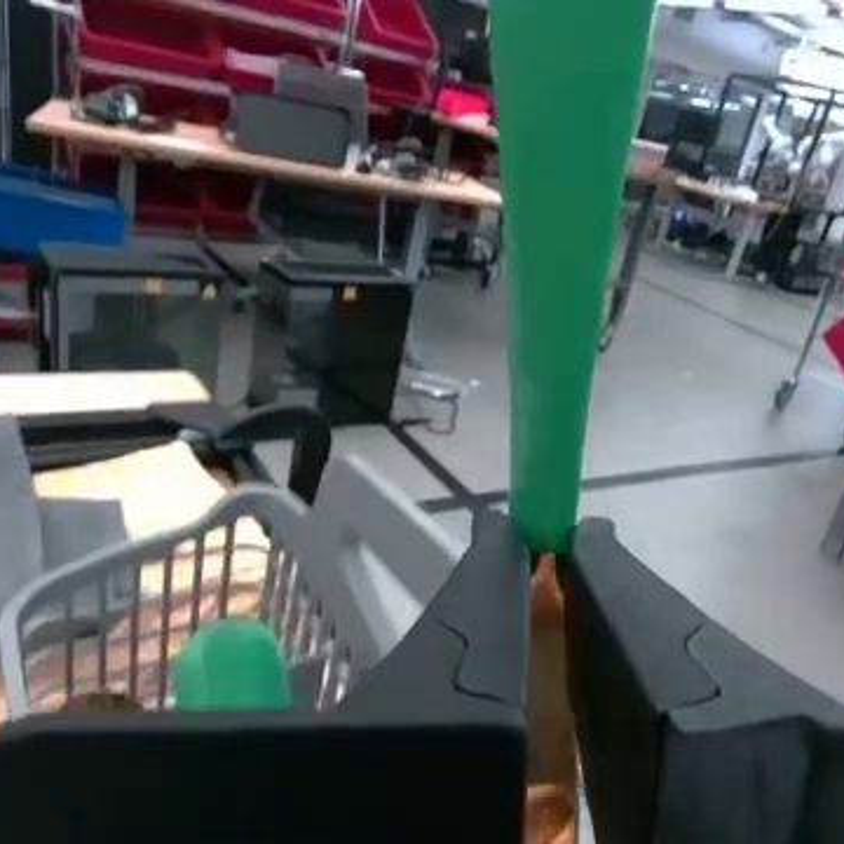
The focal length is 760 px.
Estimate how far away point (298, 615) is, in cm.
26.6
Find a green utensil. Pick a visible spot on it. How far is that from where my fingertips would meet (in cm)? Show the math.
Where the fingertips would meet: pixel (539, 554), depth ≈ 10.9 cm
Green utensil: pixel (230, 666), depth ≈ 14.7 cm
Ahead = object depth - fingertip depth = 14.7 - 10.9 = 3.8 cm
Right of the fingertips ≈ -5.7 cm
Down from the fingertips ≈ 2.9 cm
Total distance = sqrt(ahead^2 + right^2 + down^2) = sqrt(3.8^2 + (-5.7)^2 + 2.9^2) = 7.4 cm
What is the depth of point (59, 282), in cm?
194.9
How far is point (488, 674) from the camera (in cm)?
6.3
